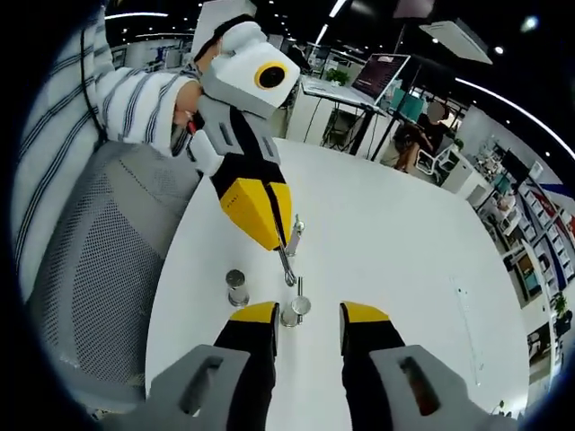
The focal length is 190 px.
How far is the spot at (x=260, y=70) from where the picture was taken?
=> Roughly 4.4 inches.
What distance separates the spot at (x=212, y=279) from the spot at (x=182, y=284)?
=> Roughly 1.7 inches.
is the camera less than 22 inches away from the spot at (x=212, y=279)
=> Yes.
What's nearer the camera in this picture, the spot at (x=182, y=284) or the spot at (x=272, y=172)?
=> The spot at (x=272, y=172).
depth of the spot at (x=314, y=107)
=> Roughly 68.2 inches.
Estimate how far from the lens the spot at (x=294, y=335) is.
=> Roughly 8.0 inches.
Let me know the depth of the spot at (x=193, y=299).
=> Roughly 7.8 inches.
